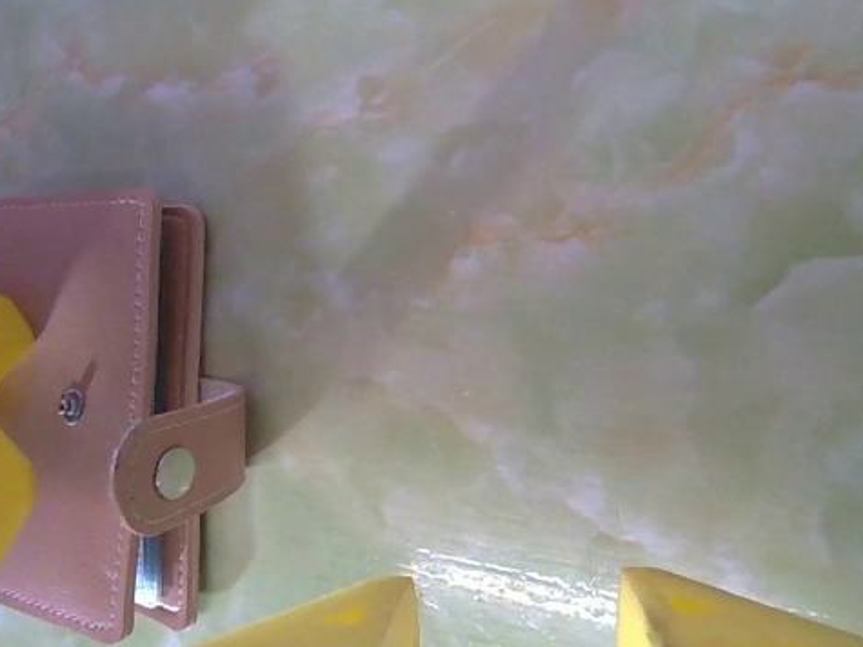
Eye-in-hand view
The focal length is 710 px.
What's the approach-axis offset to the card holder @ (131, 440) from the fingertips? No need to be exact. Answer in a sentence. The card holder @ (131, 440) lies ahead of the gripper tips, along the gripper axis, by 4 cm.
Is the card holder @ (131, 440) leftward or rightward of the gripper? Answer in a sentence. Relative to my fingers, the card holder @ (131, 440) is on my left.
